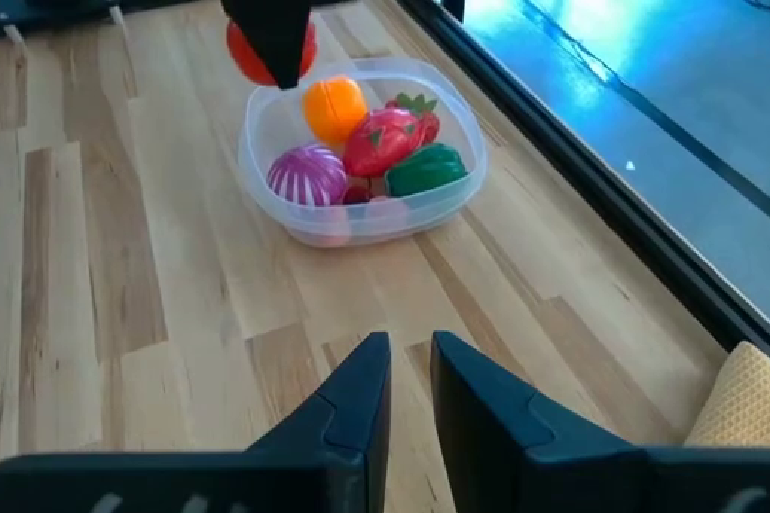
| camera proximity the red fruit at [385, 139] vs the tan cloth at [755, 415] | the tan cloth |
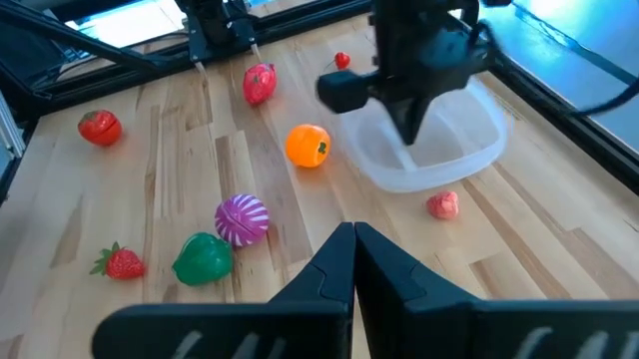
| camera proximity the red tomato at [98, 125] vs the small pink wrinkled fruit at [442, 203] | the small pink wrinkled fruit |
